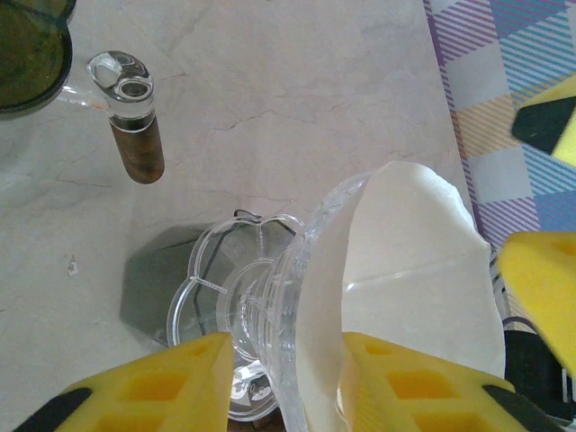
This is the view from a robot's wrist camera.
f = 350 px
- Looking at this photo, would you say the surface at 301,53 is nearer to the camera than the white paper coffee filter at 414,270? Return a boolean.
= False
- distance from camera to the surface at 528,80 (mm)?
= 554
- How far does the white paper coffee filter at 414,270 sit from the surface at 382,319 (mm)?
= 25
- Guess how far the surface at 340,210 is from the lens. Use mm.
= 94
